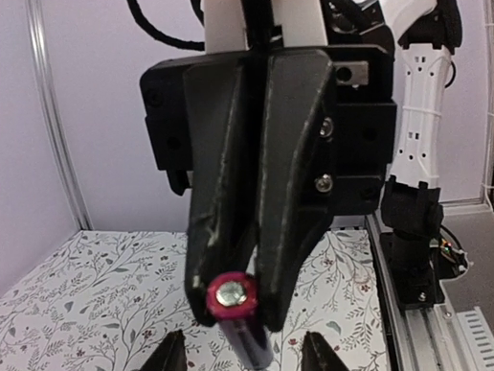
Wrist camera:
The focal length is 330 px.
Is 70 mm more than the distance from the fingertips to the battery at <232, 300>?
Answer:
Yes
